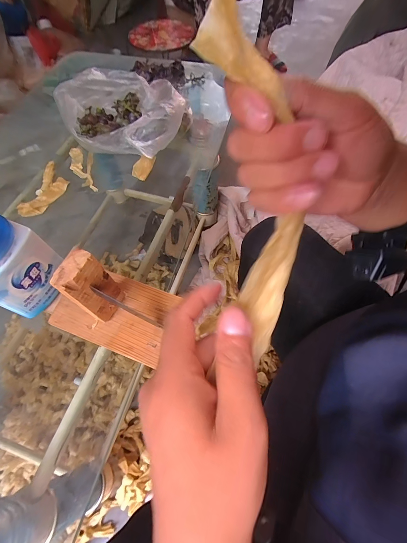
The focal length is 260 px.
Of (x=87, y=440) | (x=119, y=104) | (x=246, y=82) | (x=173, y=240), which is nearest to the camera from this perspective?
(x=246, y=82)

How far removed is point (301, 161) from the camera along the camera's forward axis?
5.39 inches

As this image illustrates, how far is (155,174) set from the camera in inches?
33.63

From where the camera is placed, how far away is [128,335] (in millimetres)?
303

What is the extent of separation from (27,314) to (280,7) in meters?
1.639

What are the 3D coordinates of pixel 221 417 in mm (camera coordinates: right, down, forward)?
(9, 72, 128)

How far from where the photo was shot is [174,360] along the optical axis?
13.8cm

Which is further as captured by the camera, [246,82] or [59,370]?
[59,370]

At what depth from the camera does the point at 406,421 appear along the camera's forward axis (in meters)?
0.168

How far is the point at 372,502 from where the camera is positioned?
15.3 centimetres

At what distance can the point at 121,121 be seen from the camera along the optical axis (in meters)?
0.506

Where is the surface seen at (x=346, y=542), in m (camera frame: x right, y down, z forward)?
(0.082, 0.154, 0.148)

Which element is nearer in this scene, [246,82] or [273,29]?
[246,82]

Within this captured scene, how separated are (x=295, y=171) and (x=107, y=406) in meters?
0.704

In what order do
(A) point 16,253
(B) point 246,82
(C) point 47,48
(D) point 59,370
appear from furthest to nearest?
(C) point 47,48
(D) point 59,370
(A) point 16,253
(B) point 246,82

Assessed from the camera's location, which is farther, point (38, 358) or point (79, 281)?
point (38, 358)

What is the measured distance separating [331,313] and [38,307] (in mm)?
389

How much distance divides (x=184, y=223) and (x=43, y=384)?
0.580m

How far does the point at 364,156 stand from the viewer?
0.155 meters

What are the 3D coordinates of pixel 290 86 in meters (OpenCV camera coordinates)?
(0.044, -0.093, 0.130)

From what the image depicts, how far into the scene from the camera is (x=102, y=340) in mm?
302

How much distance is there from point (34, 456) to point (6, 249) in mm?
535

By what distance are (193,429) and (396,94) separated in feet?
3.641
